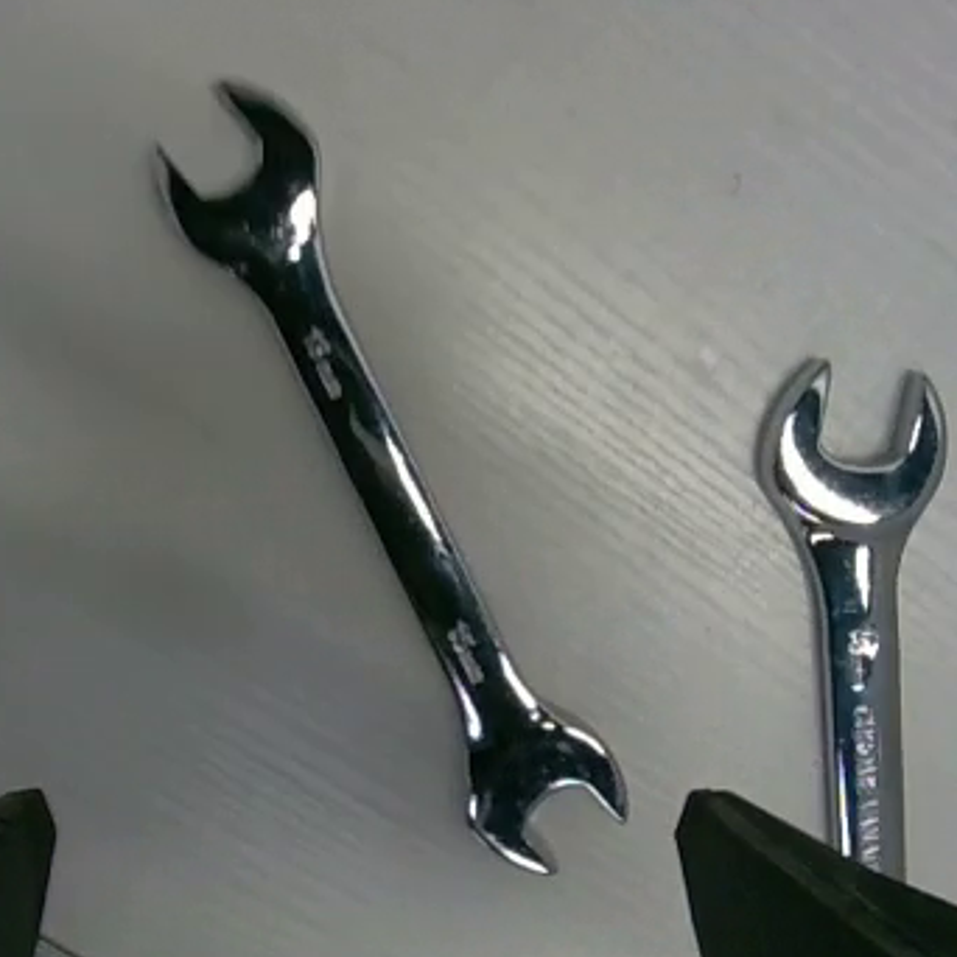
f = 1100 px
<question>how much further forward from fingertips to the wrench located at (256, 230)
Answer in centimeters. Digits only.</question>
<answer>10.4</answer>
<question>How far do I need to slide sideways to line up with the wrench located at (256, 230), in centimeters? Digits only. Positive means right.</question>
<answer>-1.9</answer>
